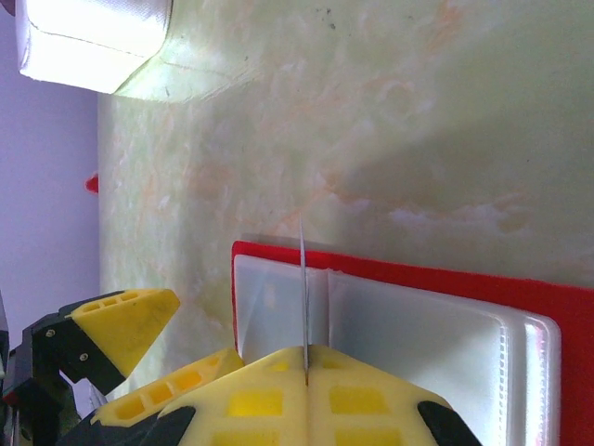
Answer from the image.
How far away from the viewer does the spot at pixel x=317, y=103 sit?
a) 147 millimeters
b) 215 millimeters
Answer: a
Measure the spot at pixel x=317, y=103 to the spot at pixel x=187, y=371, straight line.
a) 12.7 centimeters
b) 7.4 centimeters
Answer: a
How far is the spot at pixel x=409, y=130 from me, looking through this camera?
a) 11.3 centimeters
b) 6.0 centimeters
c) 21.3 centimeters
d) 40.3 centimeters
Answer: a
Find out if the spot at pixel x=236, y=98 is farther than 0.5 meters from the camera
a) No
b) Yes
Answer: a
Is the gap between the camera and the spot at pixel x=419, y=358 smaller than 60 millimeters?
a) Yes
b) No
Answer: b
